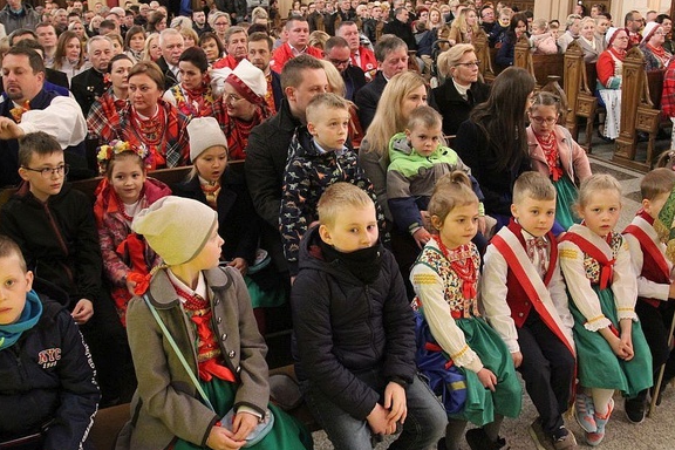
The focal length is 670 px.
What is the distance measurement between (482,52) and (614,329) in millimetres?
7424

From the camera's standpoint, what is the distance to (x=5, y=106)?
11.0 feet

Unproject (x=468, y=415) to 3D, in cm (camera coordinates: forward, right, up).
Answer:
(245, 48, -69)

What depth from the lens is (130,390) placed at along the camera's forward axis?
2.95 m

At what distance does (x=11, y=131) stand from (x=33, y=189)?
30 centimetres

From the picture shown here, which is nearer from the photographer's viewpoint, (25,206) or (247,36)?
(25,206)

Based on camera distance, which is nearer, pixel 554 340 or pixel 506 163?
pixel 554 340

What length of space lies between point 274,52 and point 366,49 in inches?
43.7

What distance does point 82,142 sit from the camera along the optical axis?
3436 mm

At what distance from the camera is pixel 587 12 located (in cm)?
1375

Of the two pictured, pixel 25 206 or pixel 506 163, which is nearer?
pixel 25 206

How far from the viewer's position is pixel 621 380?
2.65 metres

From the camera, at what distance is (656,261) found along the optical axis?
9.70 feet

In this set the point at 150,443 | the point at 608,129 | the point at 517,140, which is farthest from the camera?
the point at 608,129

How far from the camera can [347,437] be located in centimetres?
226

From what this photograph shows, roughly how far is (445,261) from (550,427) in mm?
770

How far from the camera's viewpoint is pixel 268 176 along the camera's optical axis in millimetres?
3049

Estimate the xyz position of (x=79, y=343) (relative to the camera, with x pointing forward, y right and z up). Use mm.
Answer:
(2157, -811, -373)

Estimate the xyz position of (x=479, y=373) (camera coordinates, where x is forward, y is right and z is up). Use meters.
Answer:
(2.47, 0.52, -0.54)

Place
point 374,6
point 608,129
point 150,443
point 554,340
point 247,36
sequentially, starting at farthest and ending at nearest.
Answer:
point 374,6 → point 608,129 → point 247,36 → point 554,340 → point 150,443

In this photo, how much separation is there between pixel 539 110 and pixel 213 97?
6.47 ft

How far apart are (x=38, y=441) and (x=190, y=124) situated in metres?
1.54

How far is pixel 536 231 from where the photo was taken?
267 cm
